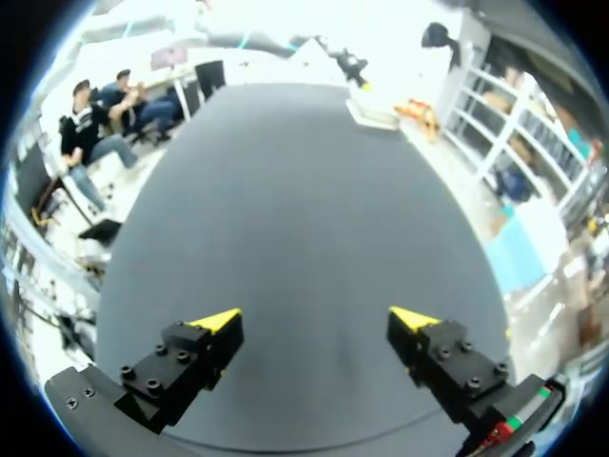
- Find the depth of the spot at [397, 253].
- Around 28 cm.
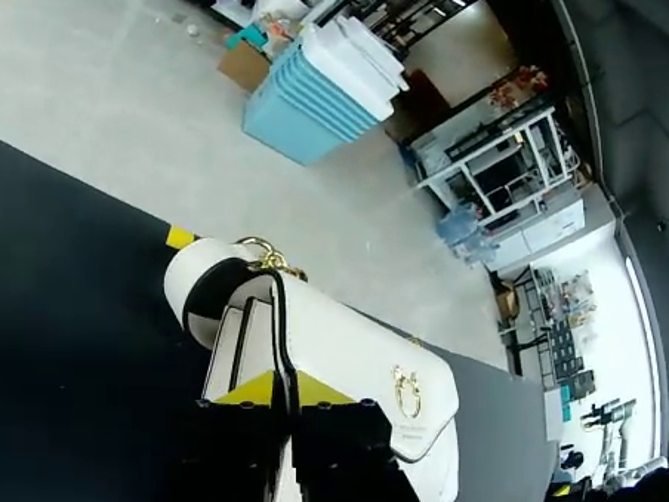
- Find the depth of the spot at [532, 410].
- Around 90 cm.
